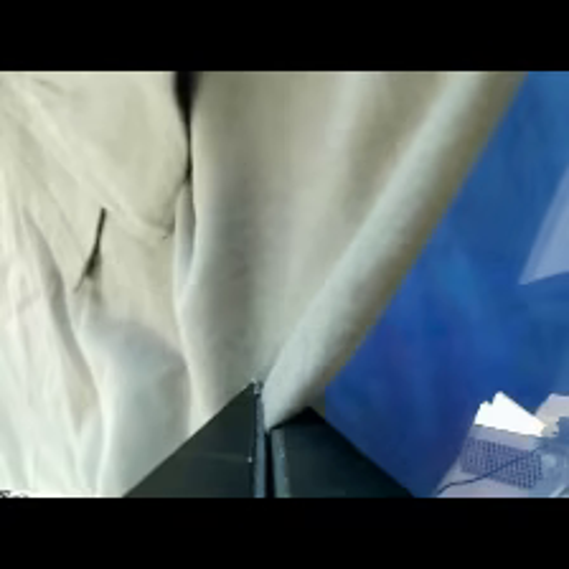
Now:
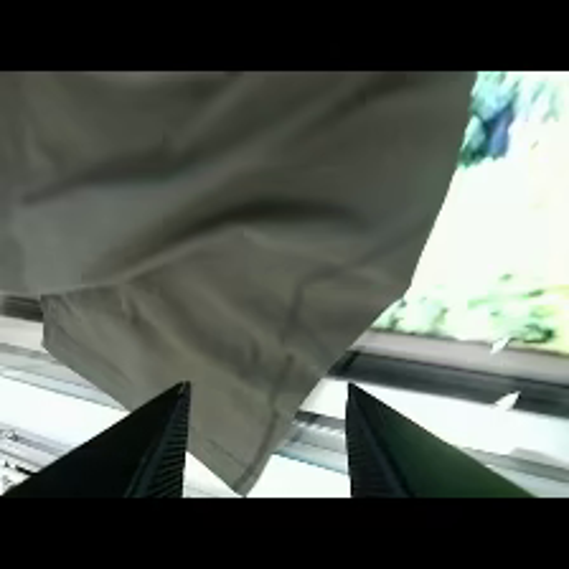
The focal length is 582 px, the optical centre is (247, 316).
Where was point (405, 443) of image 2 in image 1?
on the gripper
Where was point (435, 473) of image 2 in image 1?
on the gripper
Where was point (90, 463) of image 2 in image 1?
on the gripper
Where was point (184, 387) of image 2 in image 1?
on the gripper
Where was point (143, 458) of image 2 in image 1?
on the gripper
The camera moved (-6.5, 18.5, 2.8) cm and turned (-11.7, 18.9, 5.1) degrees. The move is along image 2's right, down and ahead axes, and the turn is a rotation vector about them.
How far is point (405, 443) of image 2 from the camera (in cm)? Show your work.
Same point in image 1: it moves with the camera, so can't triangulate
Depth by eye ~ 15.0 cm
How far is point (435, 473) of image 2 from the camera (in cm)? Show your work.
Same point in image 1: it moves with the camera, so can't triangulate
Depth by eye ~ 13.3 cm
